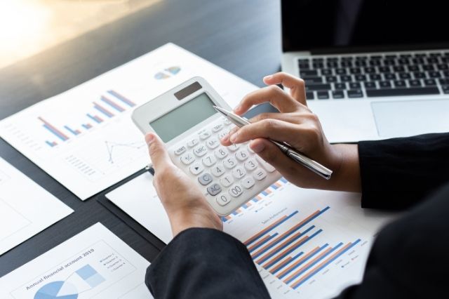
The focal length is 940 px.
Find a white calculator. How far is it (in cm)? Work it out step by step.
Position in the image: (205, 146)
Endpoints: (160, 95), (252, 196)
Apparent size = sqrt((252 - 160)^2 + (196 - 95)^2) = 137 px
Actual size ≈ 14.8 cm
Depth = focal length * actual size / apparent size = 940 * 14.8 / 137 = 101.5 cm
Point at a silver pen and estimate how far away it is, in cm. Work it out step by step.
Position in the image: (282, 147)
Endpoints: (213, 106), (330, 176)
Apparent size = sqrt((330 - 213)^2 + (176 - 106)^2) = 136 px
Actual size ≈ 14.1 cm
Depth = focal length * actual size / apparent size = 940 * 14.1 / 136 = 97.5 cm
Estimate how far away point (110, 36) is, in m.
1.359
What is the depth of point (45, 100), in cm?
122.0
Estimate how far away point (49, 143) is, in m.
1.141
